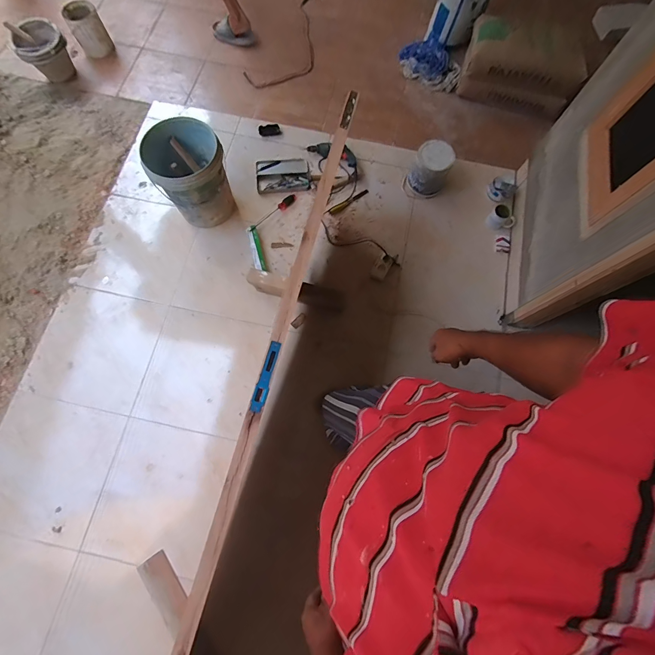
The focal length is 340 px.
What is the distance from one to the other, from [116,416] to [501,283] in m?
1.784

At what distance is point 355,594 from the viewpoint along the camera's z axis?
1.015 feet

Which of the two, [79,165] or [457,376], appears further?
[79,165]

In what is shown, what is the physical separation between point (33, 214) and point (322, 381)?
158.2 centimetres

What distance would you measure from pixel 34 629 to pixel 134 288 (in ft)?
4.334

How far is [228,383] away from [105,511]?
65.2cm

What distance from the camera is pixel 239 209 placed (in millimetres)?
1696

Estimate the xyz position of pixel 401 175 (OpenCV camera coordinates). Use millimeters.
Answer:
(376, -774, 1746)

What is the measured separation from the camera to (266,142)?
1.814 metres

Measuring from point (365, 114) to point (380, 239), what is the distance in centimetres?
78.8

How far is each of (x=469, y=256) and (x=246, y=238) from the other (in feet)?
3.516

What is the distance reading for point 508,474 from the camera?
21.4 cm

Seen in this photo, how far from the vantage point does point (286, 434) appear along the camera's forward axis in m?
1.506

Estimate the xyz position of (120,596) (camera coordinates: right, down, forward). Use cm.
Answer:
(-75.7, 98.5, 125.5)

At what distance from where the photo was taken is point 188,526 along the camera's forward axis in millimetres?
1297

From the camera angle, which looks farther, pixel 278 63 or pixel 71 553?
pixel 278 63

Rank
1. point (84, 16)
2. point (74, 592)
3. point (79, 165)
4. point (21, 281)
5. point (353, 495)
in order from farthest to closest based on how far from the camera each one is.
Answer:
point (84, 16) → point (79, 165) → point (21, 281) → point (74, 592) → point (353, 495)

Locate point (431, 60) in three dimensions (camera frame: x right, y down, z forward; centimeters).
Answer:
(61.0, -156.9, 201.1)

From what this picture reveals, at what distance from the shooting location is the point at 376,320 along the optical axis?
5.127 ft

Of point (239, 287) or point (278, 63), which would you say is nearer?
point (239, 287)

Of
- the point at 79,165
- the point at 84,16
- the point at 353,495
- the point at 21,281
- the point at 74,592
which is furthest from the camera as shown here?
the point at 84,16

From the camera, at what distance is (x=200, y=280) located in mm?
1581

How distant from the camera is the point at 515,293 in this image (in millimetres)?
1540
